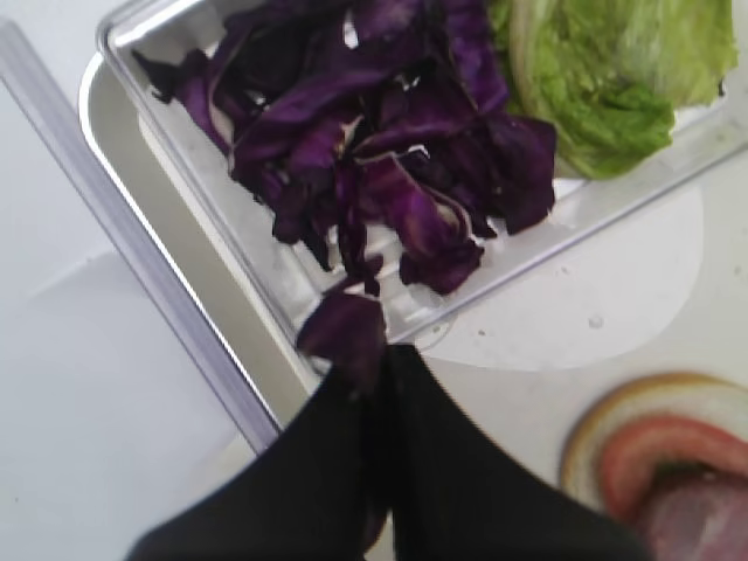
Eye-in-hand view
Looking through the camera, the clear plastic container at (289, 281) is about 228 millimeters away.
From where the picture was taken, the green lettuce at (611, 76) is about 205 millimeters away.
